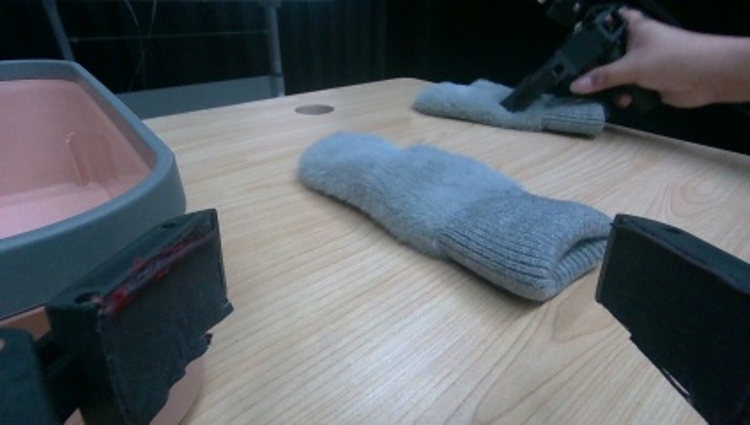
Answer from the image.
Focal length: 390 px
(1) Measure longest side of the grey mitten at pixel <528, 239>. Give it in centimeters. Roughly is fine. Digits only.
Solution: 21
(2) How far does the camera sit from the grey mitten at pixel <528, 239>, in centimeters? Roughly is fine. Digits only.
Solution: 18
